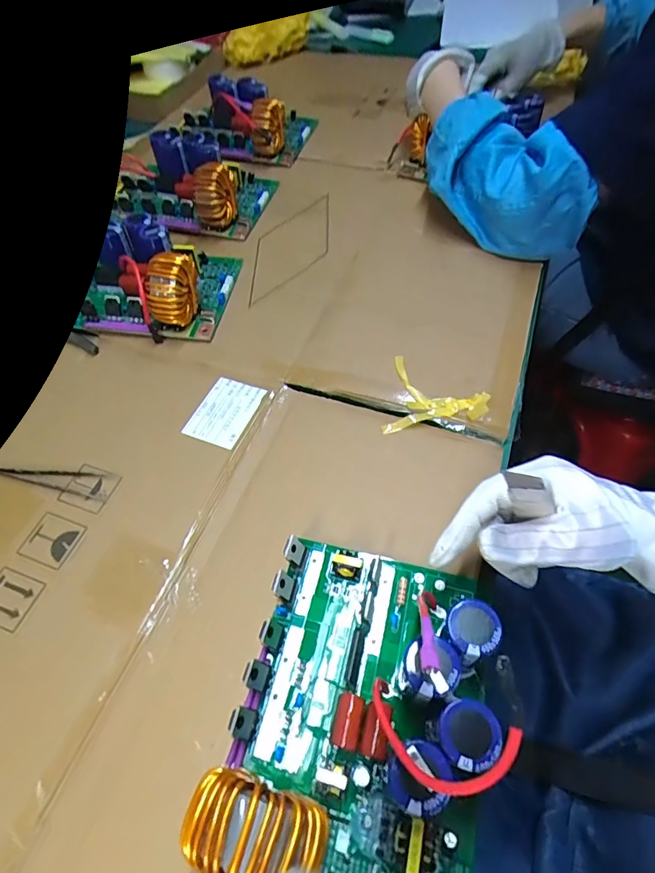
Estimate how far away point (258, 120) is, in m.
0.649
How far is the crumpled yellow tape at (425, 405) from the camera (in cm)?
40.8
